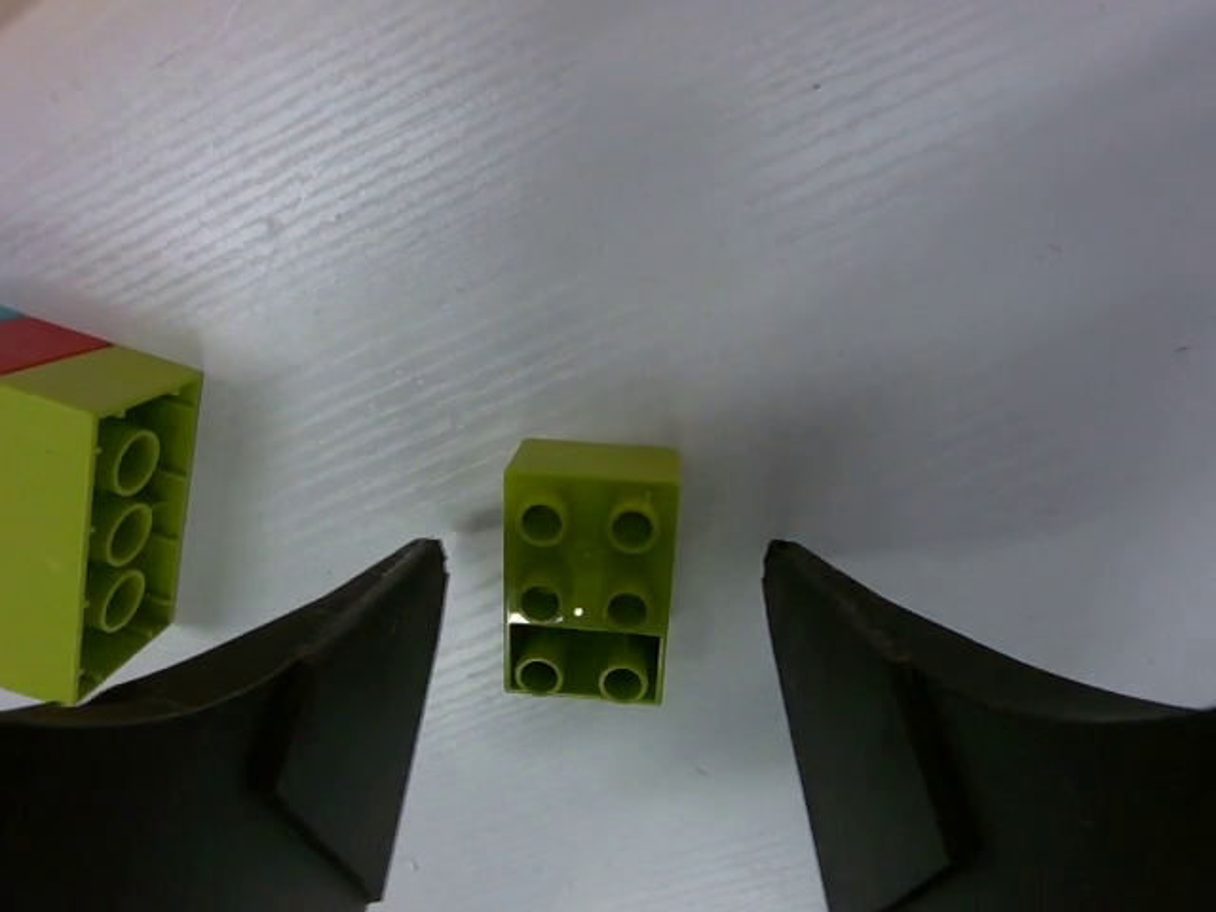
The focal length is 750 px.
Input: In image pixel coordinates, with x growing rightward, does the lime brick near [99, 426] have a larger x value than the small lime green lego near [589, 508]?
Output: No.
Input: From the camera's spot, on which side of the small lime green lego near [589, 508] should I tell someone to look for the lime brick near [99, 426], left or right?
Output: Left.
